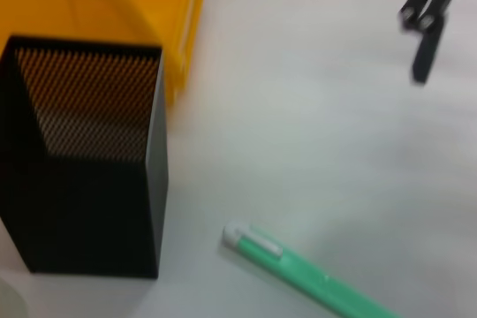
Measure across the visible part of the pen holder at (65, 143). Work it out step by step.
Real size ≈ 12.3 cm
Opposite edges: (60, 272), (72, 42)
Apparent size = √((72 − 60)² + (272 − 42)²) = 230 px
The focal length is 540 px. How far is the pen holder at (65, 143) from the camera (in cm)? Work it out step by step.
Distance from the camera = focal length × real size / apparent size = 540 × 12.3 / 230 = 28.9 cm
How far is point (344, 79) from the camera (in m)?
0.413
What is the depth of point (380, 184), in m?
0.356
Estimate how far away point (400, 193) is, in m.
0.352
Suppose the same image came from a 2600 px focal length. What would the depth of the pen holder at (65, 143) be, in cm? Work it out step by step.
Distance from the camera = focal length × real size / apparent size = 2600 × 12.3 / 230 = 139.0 cm
